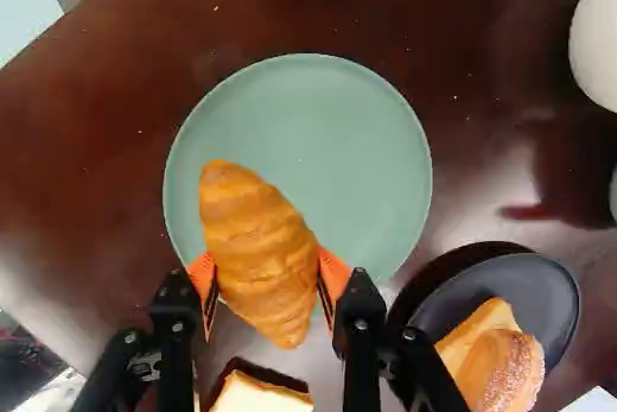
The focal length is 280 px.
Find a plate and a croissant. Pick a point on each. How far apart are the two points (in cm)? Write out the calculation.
Plate: pixel (356, 159), depth ≈ 27.5 cm
Croissant: pixel (259, 251), depth ≈ 15.2 cm
Gap in the image plane ≈ 11.6 cm
Depth gap = 27.5 − 15.2 = 12.3 cm
Distance = √(gap in the image plane² + depth gap²) = √(11.6² + 12.3²) = 16.9 cm
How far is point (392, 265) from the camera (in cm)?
30.3
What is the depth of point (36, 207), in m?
0.262
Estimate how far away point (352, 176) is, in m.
0.280
